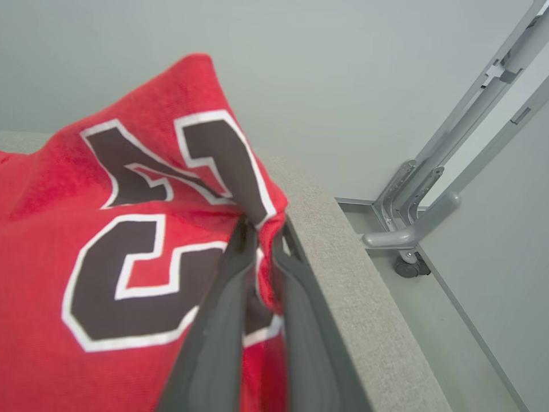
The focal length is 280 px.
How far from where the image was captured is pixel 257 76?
1.728ft

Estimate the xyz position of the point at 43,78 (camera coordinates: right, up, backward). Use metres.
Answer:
(-0.393, 0.217, -0.451)

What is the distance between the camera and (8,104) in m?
0.468

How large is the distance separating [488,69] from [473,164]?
0.201 m

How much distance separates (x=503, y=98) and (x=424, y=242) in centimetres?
37.4

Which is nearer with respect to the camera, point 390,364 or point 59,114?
point 390,364

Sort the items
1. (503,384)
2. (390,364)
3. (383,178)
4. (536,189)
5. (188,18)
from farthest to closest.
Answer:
(383,178) > (503,384) > (536,189) > (188,18) > (390,364)

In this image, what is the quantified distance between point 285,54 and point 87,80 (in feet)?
1.157

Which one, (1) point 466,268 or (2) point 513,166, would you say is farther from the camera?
(1) point 466,268

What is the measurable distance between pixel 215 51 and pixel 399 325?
48.7cm

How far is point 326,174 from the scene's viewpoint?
73.4 cm

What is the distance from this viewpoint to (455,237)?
651 mm

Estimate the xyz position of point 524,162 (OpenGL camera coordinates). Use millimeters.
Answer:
(466, 82, -519)

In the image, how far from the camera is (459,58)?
56.3 cm

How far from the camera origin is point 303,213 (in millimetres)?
288

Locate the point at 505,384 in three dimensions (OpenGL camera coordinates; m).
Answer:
(0.447, -0.345, -0.532)

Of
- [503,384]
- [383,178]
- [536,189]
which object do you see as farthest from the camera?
[383,178]

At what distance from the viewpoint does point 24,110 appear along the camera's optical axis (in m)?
0.480

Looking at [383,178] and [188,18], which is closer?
[188,18]

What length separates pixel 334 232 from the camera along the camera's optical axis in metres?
0.291

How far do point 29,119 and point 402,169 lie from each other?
0.837 meters

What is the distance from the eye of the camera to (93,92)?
1.593 ft

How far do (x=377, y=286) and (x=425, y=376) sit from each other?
0.252ft
